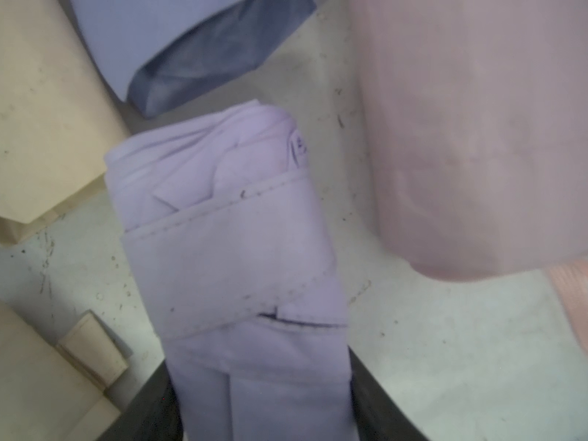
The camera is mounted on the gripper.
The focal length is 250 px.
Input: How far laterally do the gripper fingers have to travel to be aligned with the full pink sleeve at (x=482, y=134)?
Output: right by 0.057 metres
